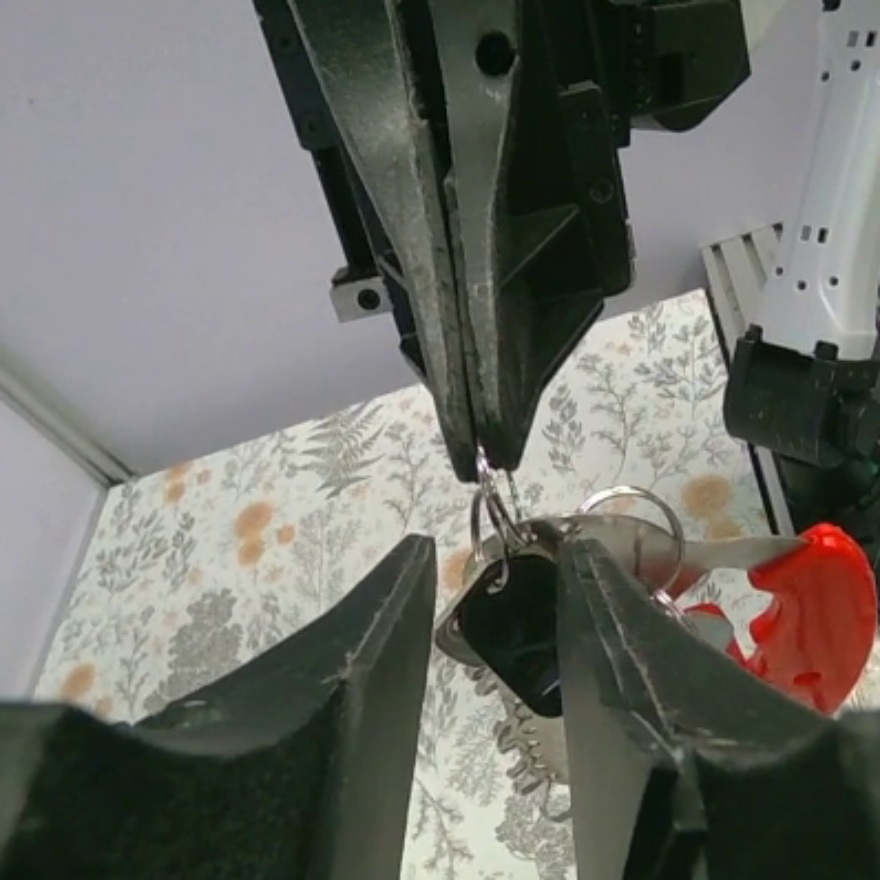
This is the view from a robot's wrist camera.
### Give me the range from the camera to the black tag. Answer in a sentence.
The camera is separated from the black tag by 0.156 metres.

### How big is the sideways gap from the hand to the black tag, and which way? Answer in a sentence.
To be in line with the black tag, the fingertips should slide 0.003 metres to the right.

